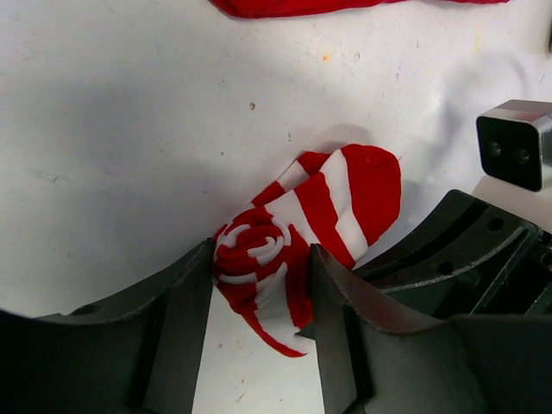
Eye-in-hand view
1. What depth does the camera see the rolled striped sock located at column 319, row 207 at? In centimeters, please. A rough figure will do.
16 centimeters, roughly.
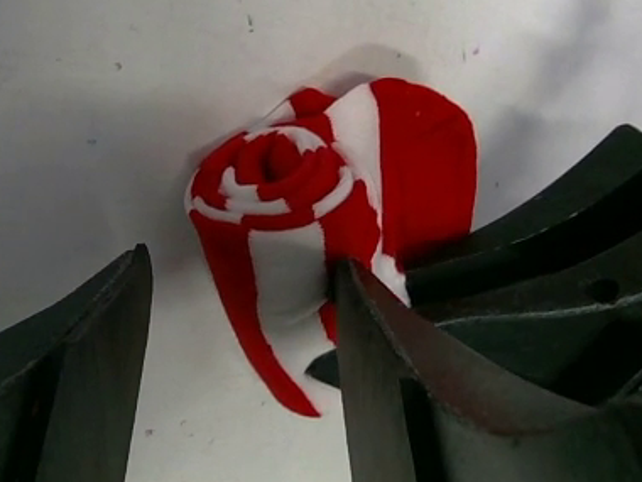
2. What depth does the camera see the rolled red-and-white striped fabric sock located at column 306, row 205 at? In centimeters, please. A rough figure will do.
15 centimeters, roughly.
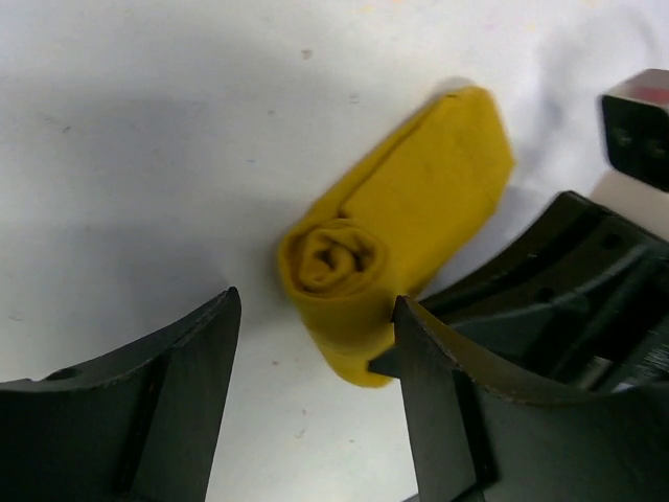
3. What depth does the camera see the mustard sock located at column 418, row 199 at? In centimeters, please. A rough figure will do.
19 centimeters, roughly.
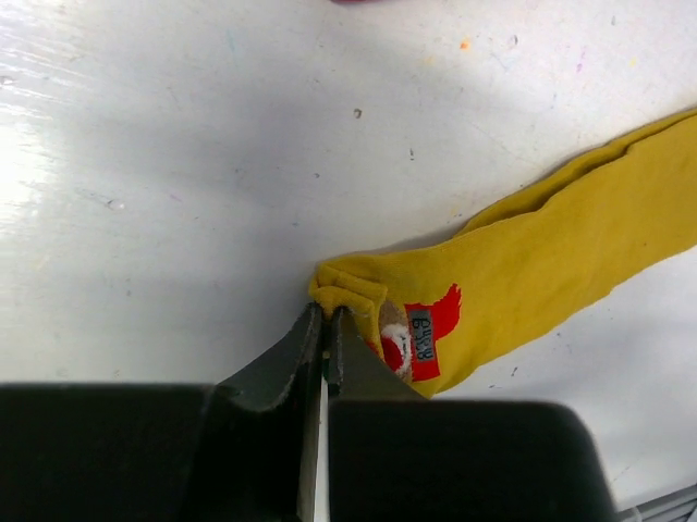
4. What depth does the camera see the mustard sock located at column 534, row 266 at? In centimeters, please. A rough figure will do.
18 centimeters, roughly.
